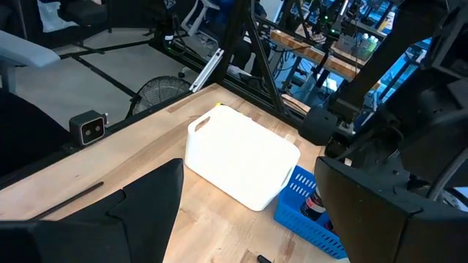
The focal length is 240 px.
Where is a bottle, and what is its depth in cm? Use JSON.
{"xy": [312, 208], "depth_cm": 37.5}
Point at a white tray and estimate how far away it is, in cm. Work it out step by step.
Position in the image: (238, 172)
Endpoints: (191, 123), (284, 185)
Apparent size = √((284 - 191)² + (185 - 123)²) = 112 px
True size ≈ 19.8 cm
Distance = focal length · true size / apparent size = 240 · 19.8 / 112 = 42.4 cm
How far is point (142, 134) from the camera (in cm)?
48.1
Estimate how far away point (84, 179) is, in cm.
36.7
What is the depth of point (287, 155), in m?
0.477
